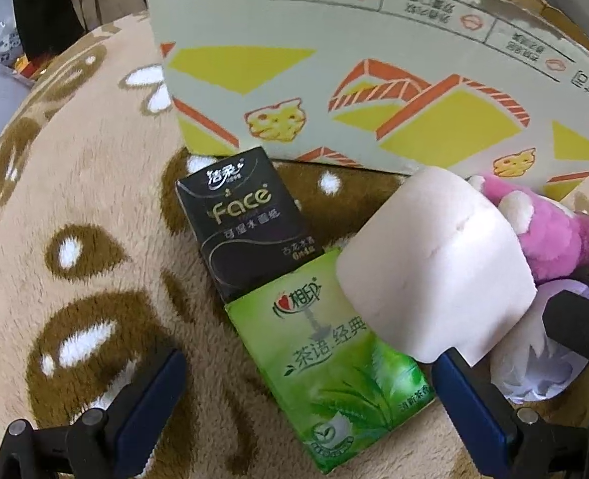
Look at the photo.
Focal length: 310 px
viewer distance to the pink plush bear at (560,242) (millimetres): 101
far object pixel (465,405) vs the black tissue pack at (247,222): black tissue pack at (247,222)
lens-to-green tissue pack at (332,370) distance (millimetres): 100
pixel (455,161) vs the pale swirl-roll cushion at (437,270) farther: pixel (455,161)
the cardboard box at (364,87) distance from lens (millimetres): 113
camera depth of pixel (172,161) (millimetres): 162
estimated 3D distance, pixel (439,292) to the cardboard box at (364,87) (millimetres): 84
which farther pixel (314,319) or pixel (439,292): pixel (314,319)
